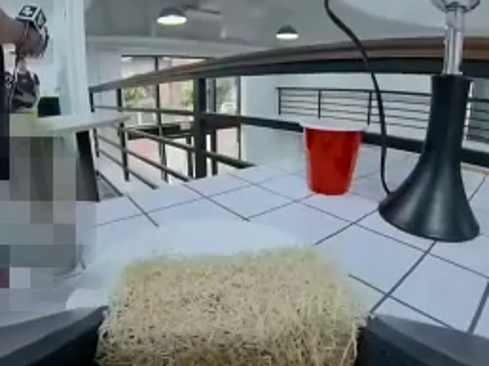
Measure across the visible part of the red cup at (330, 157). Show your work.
True size ≈ 5.2 cm
Edges: (307, 157), (357, 157)
Size in the image = 357 - 307 = 50 px
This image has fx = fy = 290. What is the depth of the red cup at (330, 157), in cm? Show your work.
Depth = focal length · true size / size in the image = 290 · 5.2 / 50 = 30.2 cm
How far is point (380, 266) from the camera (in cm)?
18.3
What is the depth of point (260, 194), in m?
0.313
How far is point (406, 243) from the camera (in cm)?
20.7
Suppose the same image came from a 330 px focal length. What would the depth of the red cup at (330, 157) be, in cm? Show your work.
Depth = focal length · true size / size in the image = 330 · 5.2 / 50 = 34.3 cm
